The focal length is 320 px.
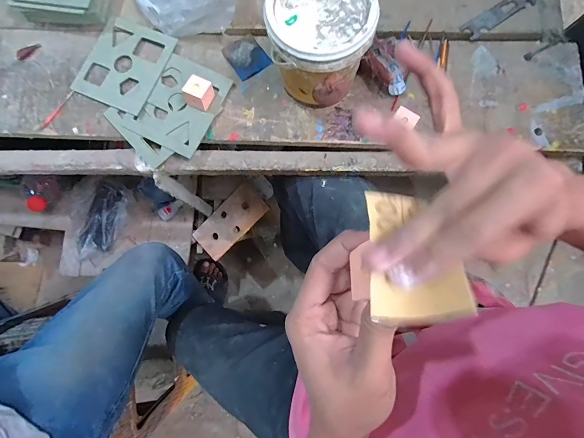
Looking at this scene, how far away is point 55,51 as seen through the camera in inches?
19.74

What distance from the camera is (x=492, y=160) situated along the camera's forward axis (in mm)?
165

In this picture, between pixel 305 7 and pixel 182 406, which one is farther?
pixel 182 406

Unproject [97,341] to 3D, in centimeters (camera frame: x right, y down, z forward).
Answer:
(-30.2, 19.0, 49.0)

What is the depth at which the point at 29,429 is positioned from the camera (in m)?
0.425

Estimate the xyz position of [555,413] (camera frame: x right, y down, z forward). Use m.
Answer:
(0.155, 0.114, 0.185)

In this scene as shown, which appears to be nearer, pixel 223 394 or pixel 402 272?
pixel 402 272

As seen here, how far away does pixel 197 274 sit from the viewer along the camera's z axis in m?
1.018

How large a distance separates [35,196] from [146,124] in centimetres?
36.3

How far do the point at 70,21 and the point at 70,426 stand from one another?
2.018 ft

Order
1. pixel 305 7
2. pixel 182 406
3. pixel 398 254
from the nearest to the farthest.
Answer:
pixel 398 254
pixel 305 7
pixel 182 406

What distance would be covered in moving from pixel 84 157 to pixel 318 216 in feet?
1.248

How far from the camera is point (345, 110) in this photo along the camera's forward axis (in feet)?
1.547

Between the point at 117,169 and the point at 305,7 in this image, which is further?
the point at 117,169

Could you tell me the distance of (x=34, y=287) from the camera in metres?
1.029

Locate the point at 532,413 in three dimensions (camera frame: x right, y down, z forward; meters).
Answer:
(0.149, 0.121, 0.196)

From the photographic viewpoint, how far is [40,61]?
0.498 m

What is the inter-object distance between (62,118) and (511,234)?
1.944 ft

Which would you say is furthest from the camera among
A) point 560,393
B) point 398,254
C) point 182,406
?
point 182,406

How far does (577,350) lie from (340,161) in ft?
1.125

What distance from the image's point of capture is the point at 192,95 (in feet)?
1.443

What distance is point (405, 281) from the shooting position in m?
0.155

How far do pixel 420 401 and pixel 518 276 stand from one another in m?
1.038
